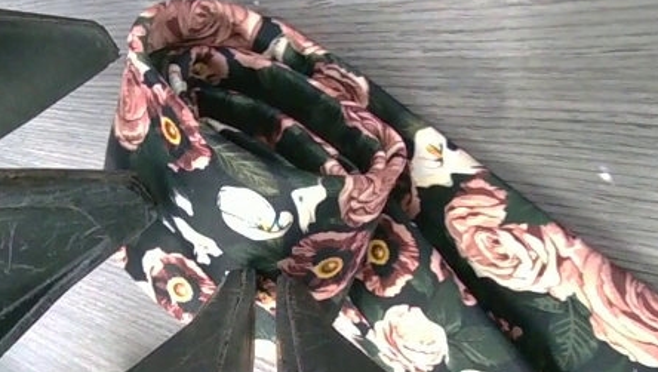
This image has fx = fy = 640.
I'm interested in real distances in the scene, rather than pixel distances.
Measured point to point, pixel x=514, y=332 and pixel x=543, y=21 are 7 centimetres apart.
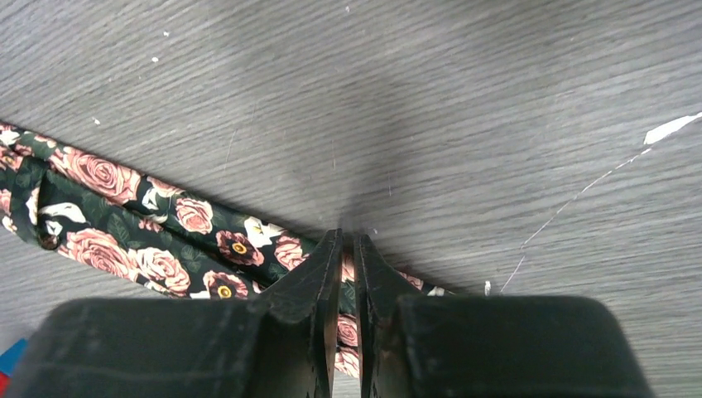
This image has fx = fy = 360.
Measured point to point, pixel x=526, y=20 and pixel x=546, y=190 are 6 centimetres apart.
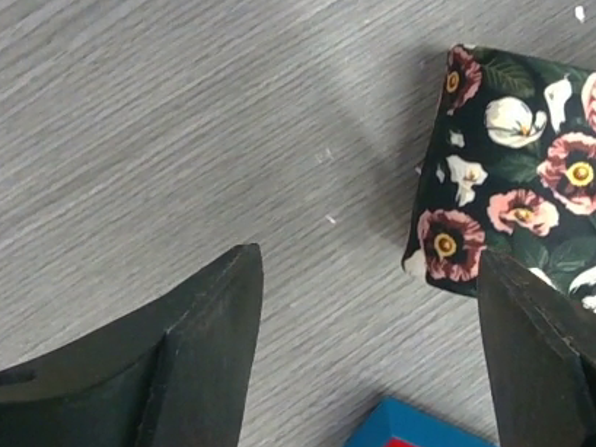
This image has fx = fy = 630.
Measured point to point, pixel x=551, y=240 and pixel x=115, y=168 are 13 centimetres apart.
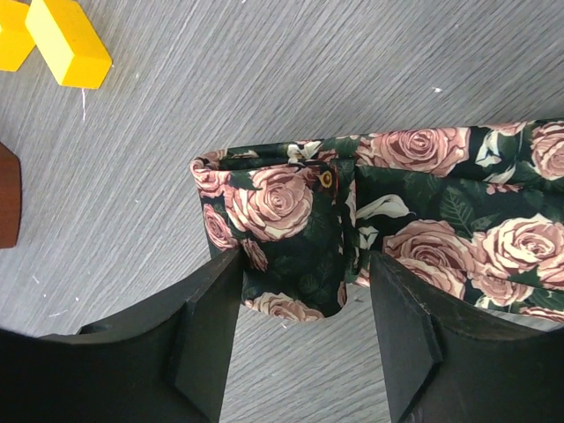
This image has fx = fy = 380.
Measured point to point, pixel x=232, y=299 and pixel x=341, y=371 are 9 centimetres apart.
